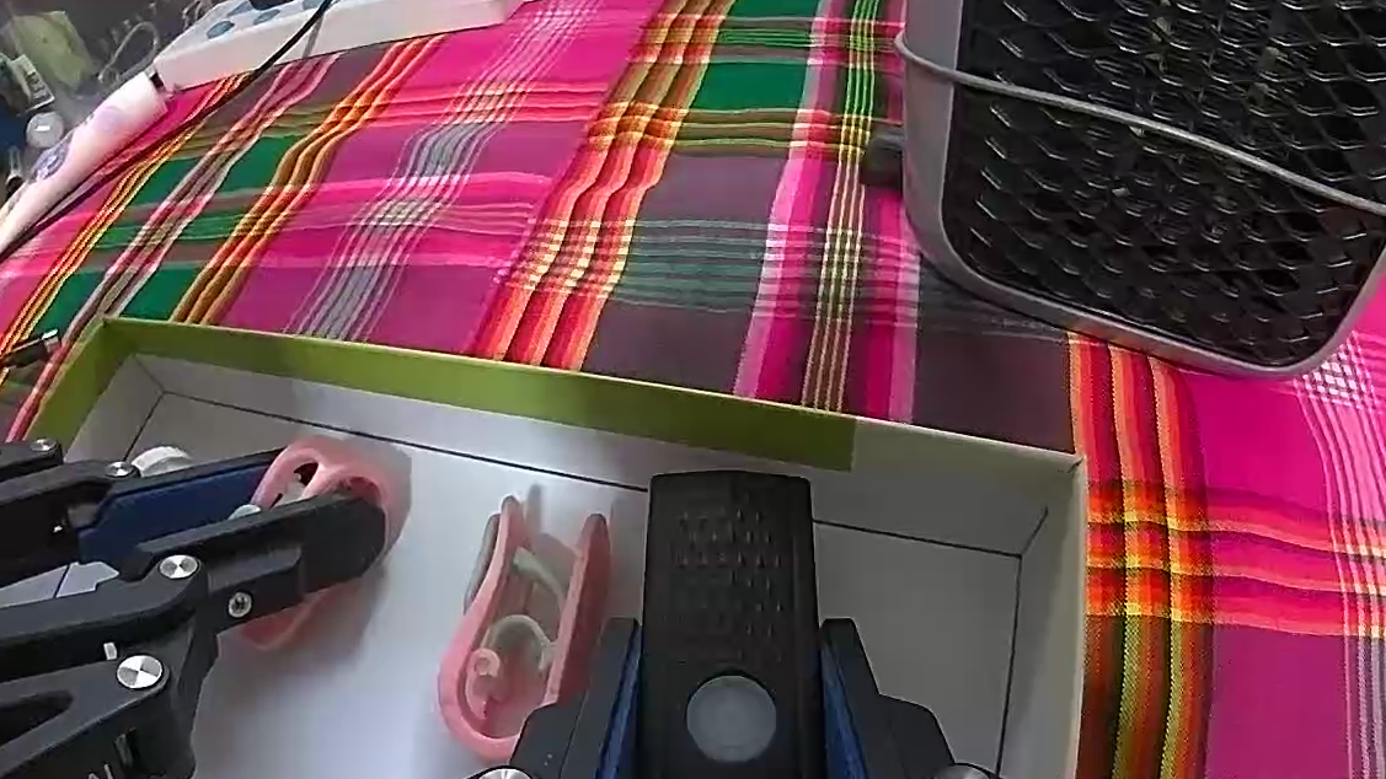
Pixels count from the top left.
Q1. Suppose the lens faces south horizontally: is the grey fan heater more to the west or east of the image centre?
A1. west

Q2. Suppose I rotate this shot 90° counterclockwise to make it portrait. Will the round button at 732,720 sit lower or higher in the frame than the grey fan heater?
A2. lower

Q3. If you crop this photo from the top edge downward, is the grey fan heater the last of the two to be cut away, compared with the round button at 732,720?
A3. no

